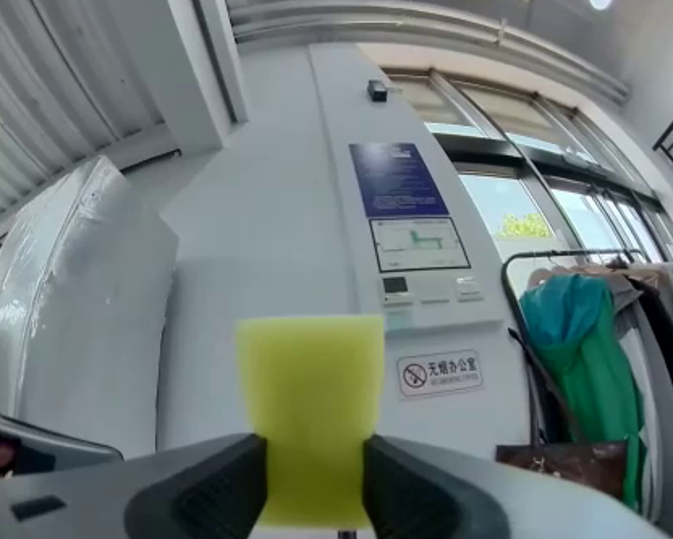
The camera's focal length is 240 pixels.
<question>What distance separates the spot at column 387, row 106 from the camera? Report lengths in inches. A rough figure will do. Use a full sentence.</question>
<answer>In this image, the depth of the spot at column 387, row 106 is roughly 53 inches.</answer>
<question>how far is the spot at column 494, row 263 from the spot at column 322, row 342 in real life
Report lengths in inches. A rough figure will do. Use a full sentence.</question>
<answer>The spot at column 322, row 342 and the spot at column 494, row 263 are 33 inches apart.</answer>
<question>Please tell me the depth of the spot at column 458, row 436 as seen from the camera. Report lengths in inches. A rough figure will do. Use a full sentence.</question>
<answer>The estimated depth of the spot at column 458, row 436 from the camera is 20 inches.</answer>
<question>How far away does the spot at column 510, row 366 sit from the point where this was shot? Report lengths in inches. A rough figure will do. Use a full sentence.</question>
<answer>From where the picture was taken, the spot at column 510, row 366 is about 23 inches away.</answer>
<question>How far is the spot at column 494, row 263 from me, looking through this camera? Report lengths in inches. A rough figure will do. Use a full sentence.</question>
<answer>From where the picture was taken, the spot at column 494, row 263 is about 30 inches away.</answer>
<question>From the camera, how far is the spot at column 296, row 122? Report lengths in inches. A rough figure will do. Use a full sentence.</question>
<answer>Seen from the camera, the spot at column 296, row 122 lies at a depth of 50 inches.</answer>
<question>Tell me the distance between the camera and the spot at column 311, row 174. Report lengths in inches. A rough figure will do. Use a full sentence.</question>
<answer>The z-distance from the camera to the spot at column 311, row 174 is 40 inches.</answer>
